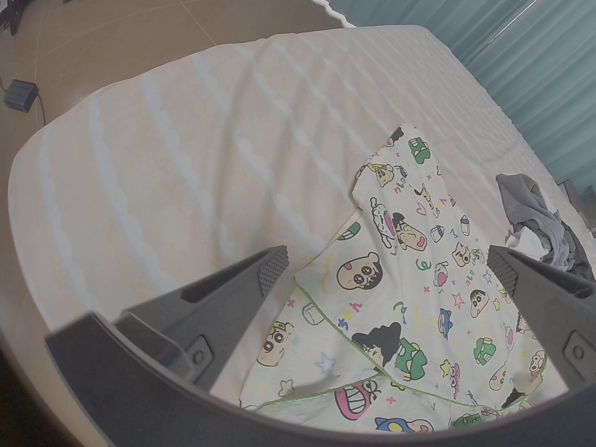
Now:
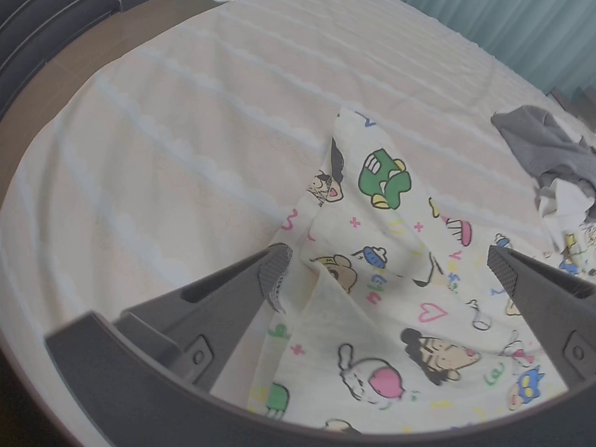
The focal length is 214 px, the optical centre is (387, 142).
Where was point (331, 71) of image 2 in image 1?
[410, 107]
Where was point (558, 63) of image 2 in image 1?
[577, 159]
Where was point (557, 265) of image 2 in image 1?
hidden
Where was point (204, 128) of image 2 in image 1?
[348, 110]
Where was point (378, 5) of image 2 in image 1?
[445, 66]
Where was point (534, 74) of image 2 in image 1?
[553, 161]
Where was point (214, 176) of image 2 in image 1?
[352, 136]
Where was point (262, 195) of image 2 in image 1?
[372, 154]
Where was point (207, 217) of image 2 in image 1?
[347, 152]
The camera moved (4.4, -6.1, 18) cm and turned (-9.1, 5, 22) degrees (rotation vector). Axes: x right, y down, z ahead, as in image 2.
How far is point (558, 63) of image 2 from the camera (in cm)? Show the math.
Match in image 1: (577, 159)
Lens distortion: too large to triangulate
Depth by eye ≈ 117.4 cm
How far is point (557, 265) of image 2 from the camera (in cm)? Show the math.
Match in image 1: hidden, so can't triangulate
Depth by eye ≈ 22.4 cm
